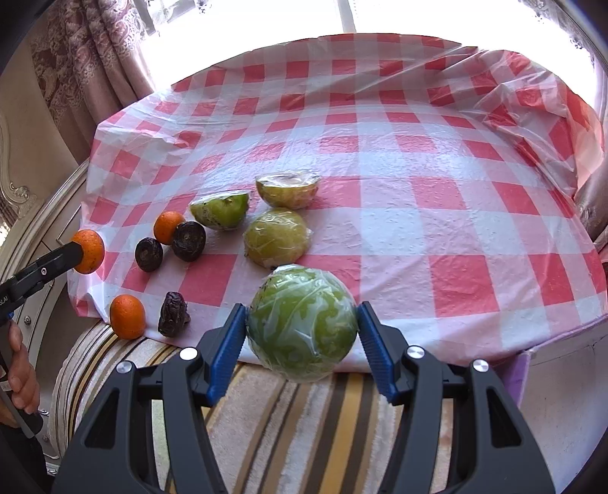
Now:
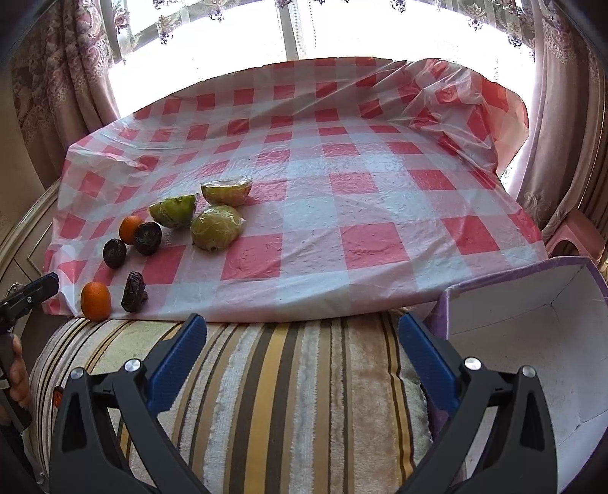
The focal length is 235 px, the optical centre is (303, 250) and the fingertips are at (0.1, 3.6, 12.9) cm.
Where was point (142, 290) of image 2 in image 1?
[184, 314]
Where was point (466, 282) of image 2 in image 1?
[545, 344]
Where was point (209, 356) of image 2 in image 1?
[273, 419]
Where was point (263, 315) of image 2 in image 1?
[337, 367]
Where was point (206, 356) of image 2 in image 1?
[269, 419]
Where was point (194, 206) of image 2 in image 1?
[247, 206]
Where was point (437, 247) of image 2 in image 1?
[525, 294]
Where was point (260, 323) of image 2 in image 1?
[331, 374]
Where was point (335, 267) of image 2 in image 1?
[423, 313]
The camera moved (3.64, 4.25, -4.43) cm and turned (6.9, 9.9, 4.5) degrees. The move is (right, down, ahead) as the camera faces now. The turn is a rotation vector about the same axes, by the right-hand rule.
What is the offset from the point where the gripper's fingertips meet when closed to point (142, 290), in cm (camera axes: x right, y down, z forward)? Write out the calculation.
In image 1: (184, 314)
Lens distortion: large, but it has little effect on this depth
With the camera's turn undone = (184, 314) rotated by (-6.9, -9.9, -4.5) degrees = (128, 368)
Parallax in y = 368 - 290 = 78 px
Pixels from centre = 368 - 250 = 118 px
Depth = (focal length · move down - pixels from centre · move ahead) / parallax = (235 · 4.25 - 118 · (-4.43)) / 78 = (998.75 - (-522.74)) / 78 = 1521.49 / 78 = 19.5 cm
Right of the camera ≈ -16.2 cm
Down from the camera ≈ 4.1 cm
From the fingertips = (right, down, depth) - fingertips = (-16.2, 4.1, 19.5) - (0.1, 3.6, 12.9) = (-16.3, 0.5, 6.6) cm
Would the fingertips close on that exact spot? no
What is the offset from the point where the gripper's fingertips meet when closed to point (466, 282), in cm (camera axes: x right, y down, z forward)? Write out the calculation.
In image 1: (545, 344)
Lens distortion: too large to triangulate
Depth by eye ≈ 15.7 cm
Right of the camera ≈ 13.4 cm
Down from the camera ≈ 2.6 cm
From the fingertips = (right, down, depth) - fingertips = (13.4, 2.6, 15.7) - (0.1, 3.6, 12.9) = (13.3, -1.0, 2.8) cm
Would the fingertips close on that exact spot? no
